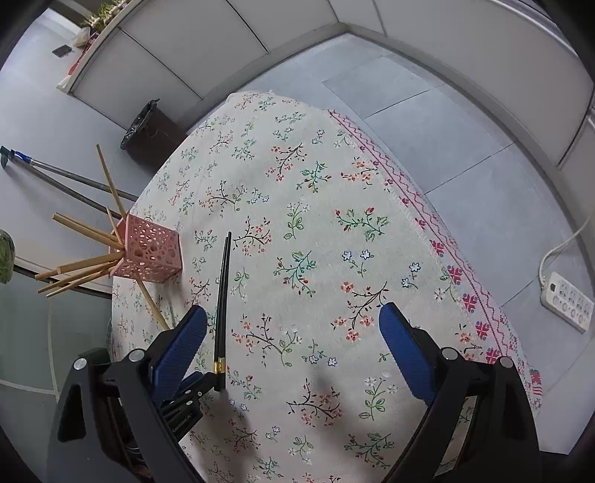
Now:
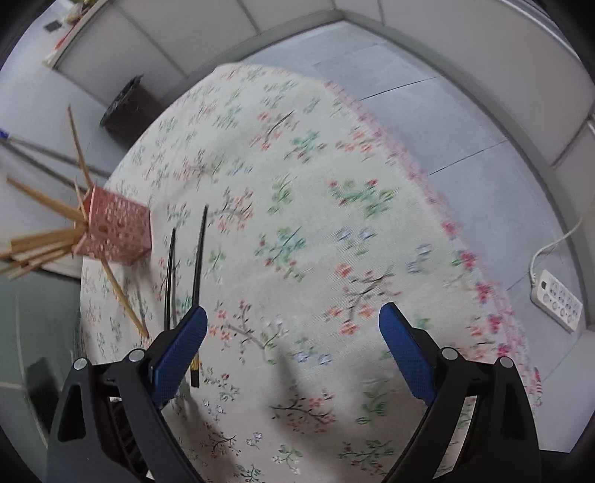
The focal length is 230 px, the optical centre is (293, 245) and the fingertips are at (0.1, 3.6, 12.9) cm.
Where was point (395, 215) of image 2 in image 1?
[390, 238]
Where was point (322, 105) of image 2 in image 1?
[327, 136]
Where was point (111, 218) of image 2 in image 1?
[145, 243]
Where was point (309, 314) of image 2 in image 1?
[319, 323]
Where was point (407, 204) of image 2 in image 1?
[401, 228]
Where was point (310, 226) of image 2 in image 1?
[319, 249]
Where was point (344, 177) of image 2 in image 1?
[347, 205]
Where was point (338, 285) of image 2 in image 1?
[343, 299]
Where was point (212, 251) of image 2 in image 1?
[237, 272]
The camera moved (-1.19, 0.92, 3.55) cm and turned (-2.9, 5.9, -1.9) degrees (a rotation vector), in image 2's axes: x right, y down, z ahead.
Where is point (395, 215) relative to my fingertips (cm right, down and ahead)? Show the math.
Same point in image 1: (390, 238)
Lens distortion: small
Without the rotation = (390, 238) rotated by (2.9, -5.9, 1.9) degrees = (364, 230)
Parallax in x = 364 - 395 = -31 px
Pixels from centre = 364 - 293 = 71 px
Depth = (focal length * move right - pixels from centre * move ahead) / parallax = (230 * (-1.19) - 71 * 3.55) / (-31) = (-273.7 - 252.05) / (-31) = -525.75 / (-31) = 17.0 cm
Right of the camera: about 8.2 cm
Down from the camera: about -2.4 cm
Offset = (right, down, depth) - fingertips = (8.2, -2.4, 17.0) - (0.1, 3.6, 12.9) = (8.1, -6.0, 4.1) cm
Between the fingers? no
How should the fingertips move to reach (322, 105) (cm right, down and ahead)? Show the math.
Same point in image 1: (327, 136)
Lens distortion: too large to triangulate
Depth by eye: about 22.3 cm
Right of the camera: about 3.3 cm
Down from the camera: about -15.8 cm
Offset = (right, down, depth) - fingertips = (3.3, -15.8, 22.3) - (0.1, 3.6, 12.9) = (3.2, -19.4, 9.4) cm
Between the fingers? no
